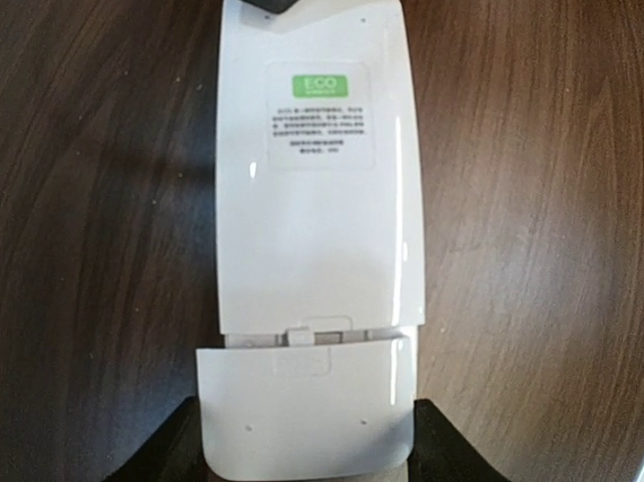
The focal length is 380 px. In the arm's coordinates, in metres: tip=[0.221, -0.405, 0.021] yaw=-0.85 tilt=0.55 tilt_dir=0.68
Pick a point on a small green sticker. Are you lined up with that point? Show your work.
Small green sticker: pixel (324, 86)
Where the gripper would land: (307, 419)
Offset right in the image ≈ 0.004 m
Offset up in the image ≈ 0.090 m
Image right, in the arm's axes = (cos(yaw), sin(yaw)) = (cos(-0.85), sin(-0.85)) = (0.660, -0.751)
Image up, in the arm's axes = (-sin(yaw), cos(yaw)) = (0.751, 0.660)
Move = offset right × image right + offset up × image up = 0.004 × (0.660, -0.751) + 0.090 × (0.751, 0.660) = (0.070, 0.056) m
New position = tip + move = (0.221, -0.405) + (0.070, 0.056) = (0.291, -0.349) m
Distance to move = √(0.070² + 0.056²) = 0.090 m
Lined up (within 0.02 m)? 0.090 ≥ 0.02, so no
